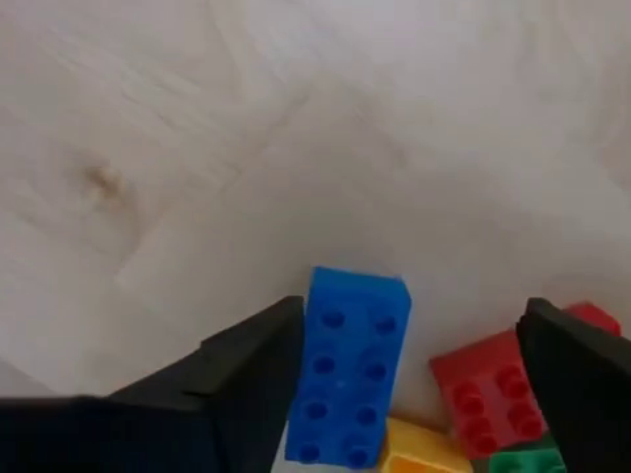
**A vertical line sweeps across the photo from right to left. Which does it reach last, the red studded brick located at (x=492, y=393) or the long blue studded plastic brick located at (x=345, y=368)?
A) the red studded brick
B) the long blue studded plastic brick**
B

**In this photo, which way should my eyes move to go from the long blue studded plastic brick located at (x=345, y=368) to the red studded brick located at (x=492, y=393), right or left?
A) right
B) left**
A

